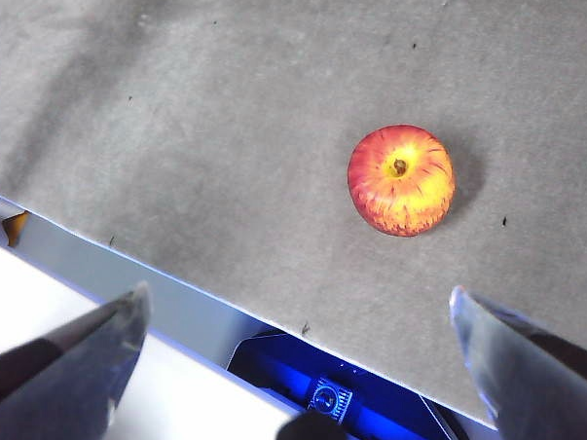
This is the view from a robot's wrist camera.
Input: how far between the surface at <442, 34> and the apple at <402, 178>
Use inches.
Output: Close to 6.5 inches.
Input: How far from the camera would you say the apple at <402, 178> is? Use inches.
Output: That's 10.7 inches.
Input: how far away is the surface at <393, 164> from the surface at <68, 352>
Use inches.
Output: About 9.1 inches.
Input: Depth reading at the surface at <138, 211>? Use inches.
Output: About 17.1 inches.
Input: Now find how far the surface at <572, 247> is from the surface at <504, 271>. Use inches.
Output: They're about 1.7 inches apart.
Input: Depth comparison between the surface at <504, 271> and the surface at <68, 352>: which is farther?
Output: The surface at <504, 271>, I'd say.
